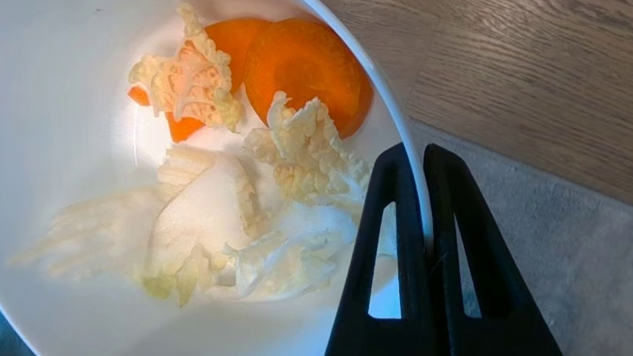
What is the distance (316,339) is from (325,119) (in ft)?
0.216

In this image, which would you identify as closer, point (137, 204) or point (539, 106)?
point (137, 204)

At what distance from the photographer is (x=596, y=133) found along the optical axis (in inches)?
25.51

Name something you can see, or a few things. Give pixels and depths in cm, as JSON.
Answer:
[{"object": "scraps", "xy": [242, 160], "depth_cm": 15.0}, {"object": "dish", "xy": [69, 89], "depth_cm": 14.4}]

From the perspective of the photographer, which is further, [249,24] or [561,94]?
[561,94]

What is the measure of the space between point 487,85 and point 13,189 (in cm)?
62.7

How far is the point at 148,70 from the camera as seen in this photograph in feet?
0.490

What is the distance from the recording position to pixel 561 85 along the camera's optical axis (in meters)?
0.648

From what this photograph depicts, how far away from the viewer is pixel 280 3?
0.432ft

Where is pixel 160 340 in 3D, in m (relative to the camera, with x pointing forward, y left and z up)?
(0.151, 0.044, -0.047)

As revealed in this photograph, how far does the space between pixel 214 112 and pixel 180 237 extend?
4.0 centimetres

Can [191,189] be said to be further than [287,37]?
Yes

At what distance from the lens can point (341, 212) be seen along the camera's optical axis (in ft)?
0.447

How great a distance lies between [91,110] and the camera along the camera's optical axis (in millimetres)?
152

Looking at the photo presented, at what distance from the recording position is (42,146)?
0.474ft

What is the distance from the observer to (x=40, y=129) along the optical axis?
0.468 ft

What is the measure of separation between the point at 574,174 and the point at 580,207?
0.159ft

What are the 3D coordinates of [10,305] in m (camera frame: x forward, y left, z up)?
(0.138, 0.076, -0.032)
